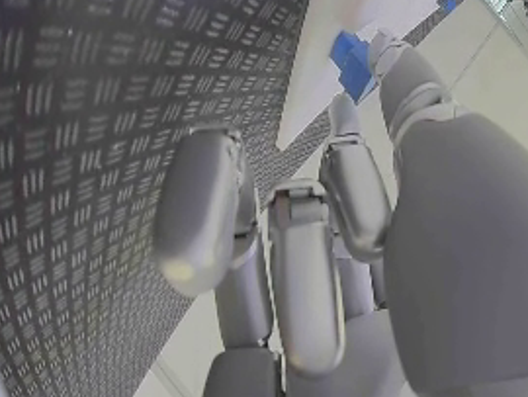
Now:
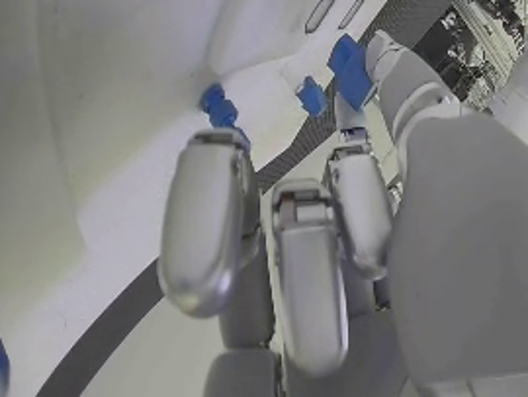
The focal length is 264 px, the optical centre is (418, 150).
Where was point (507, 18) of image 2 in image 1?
out of view
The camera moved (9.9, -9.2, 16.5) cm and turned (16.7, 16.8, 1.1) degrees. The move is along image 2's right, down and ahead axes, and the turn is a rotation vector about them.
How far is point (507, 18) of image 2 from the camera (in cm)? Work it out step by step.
Match in image 1: out of view, so can't triangulate
Depth by eye ≈ 65.6 cm
